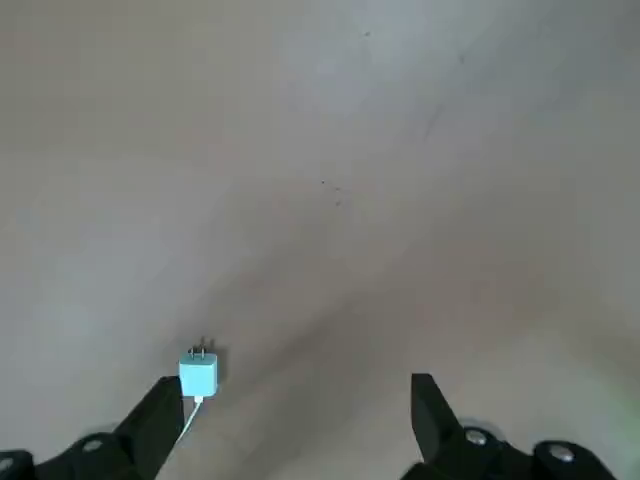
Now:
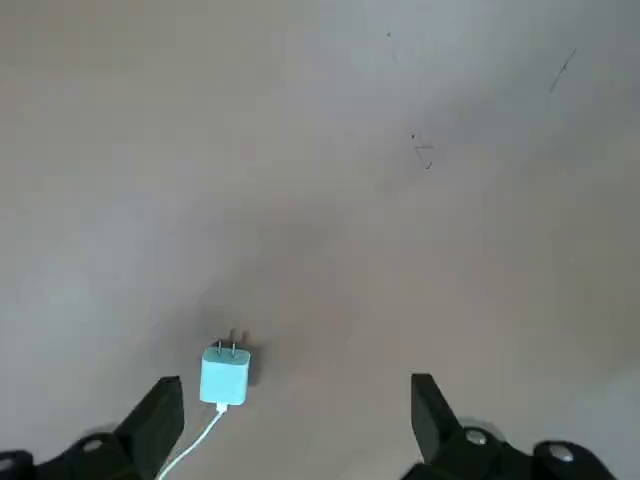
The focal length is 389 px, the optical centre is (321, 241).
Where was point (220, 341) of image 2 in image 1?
[193, 348]
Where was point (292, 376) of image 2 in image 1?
[253, 371]
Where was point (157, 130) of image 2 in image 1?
[129, 191]
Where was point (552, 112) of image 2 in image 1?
[430, 154]
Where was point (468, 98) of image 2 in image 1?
[363, 148]
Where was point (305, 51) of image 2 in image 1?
[234, 124]
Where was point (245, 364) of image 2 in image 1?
[212, 364]
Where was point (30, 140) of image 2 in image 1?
[33, 206]
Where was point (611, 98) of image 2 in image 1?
[474, 140]
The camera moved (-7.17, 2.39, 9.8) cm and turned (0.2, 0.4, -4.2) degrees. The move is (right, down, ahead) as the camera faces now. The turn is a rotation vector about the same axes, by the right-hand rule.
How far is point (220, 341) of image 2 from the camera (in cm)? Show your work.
Match in image 1: (193, 348)
Lens distortion: small
Without the rotation = (193, 348) rotated by (-0.2, -0.4, 4.2) degrees = (182, 340)
Shift in x = 182 − 220 = -38 px
Pixels from centre = 182 − 321 = -139 px
Depth = (focal length × move right − pixels from centre × move ahead) ÷ shift = (389 × (-7.17) − (-139) × 9.8) ÷ (-38) = (-2789.13 − (-1362.2)) ÷ (-38) = -1426.93 ÷ (-38) = 37.6 cm
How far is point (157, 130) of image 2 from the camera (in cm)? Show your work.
Match in image 1: (129, 191)
Lens distortion: small
Without the rotation = (129, 191) rotated by (-0.2, -0.4, 4.2) degrees = (130, 178)
Shift in y = 178 − 130 = 48 px
Pixels from centre = 178 − 241 = -63 px
Depth = (focal length × move down − pixels from centre × move ahead) ÷ shift = (389 × 2.39 − (-63) × 9.8) ÷ 48 = (929.71 − (-617.4)) ÷ 48 = 1547.11 ÷ 48 = 32.2 cm
